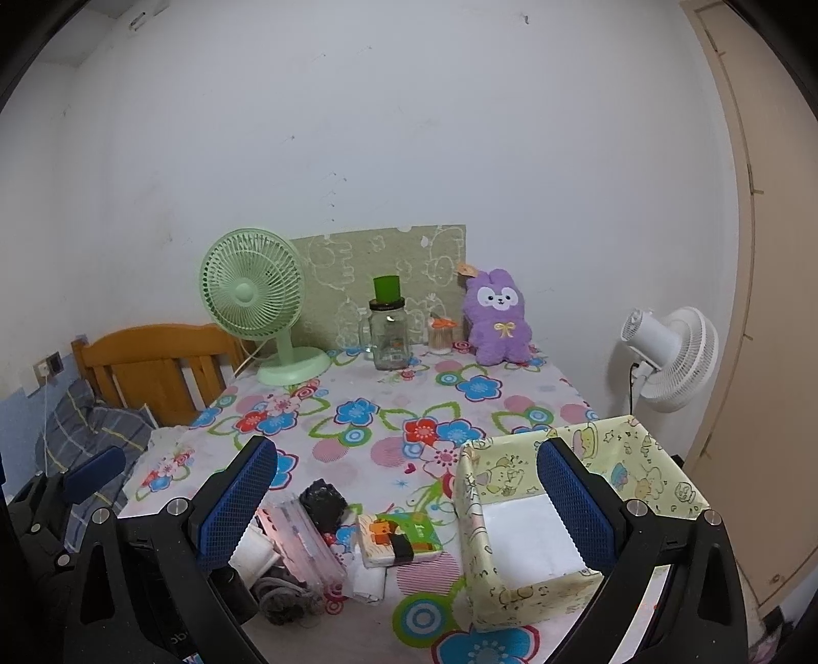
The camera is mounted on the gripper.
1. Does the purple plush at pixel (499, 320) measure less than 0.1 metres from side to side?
No
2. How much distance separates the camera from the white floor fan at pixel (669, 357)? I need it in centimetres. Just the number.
58.1
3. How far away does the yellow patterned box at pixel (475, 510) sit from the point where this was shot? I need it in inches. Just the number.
8.0
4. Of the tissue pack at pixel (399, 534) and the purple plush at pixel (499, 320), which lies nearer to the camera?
tissue pack
